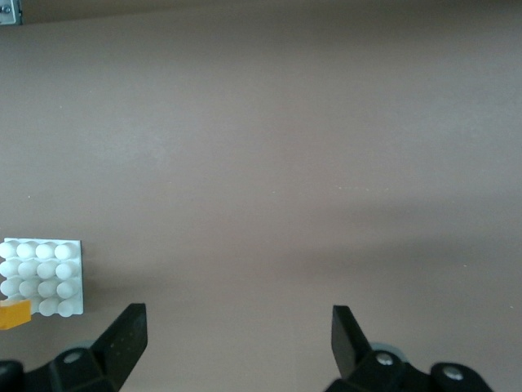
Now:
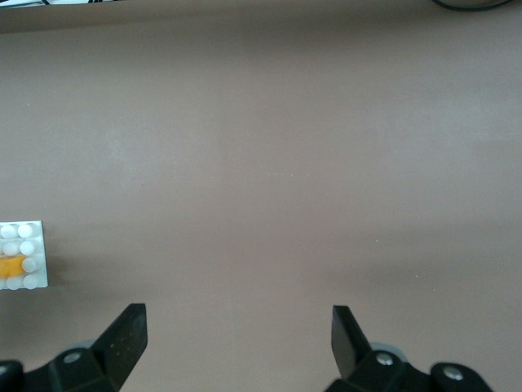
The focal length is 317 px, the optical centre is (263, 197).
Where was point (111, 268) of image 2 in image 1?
[156, 293]
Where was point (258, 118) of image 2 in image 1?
[327, 122]
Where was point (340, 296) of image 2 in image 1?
[419, 327]
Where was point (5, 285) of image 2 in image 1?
[37, 309]
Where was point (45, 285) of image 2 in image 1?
[80, 312]
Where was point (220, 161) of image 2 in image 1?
[282, 172]
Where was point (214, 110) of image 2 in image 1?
[276, 113]
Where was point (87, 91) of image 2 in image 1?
[128, 91]
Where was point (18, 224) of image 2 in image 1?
[55, 244]
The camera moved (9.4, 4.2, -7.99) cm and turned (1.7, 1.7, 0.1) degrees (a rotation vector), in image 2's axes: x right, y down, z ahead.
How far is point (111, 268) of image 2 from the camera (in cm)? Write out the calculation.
Same point in image 1: (156, 293)
Lens distortion: small
Corrected for the turn = (156, 293) rotated by (-1.7, -1.7, -0.1) degrees = (145, 305)
Disparity in y = 305 - 268 = 37 px
Pixels from centre = 305 - 197 = 108 px
Depth = (focal length * move down - pixels from centre * move ahead) / disparity = (317 * 4.2 - 108 * (-7.99)) / 37 = (1331.4 - (-862.92)) / 37 = 2194.32 / 37 = 59.3 cm
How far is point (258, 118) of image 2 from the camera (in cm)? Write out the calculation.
Same point in image 1: (327, 122)
Lens distortion: small
Corrected for the turn = (327, 122) rotated by (-1.7, -1.7, -0.1) degrees = (317, 132)
Disparity in x = 317 - 258 = 59 px
Pixels from centre = 317 - 263 = 54 px
Depth = (focal length * move right - pixels from centre * move ahead) / disparity = (317 * 9.4 - 54 * (-7.99)) / 59 = (2979.8 - (-431.46)) / 59 = 3411.26 / 59 = 57.8 cm
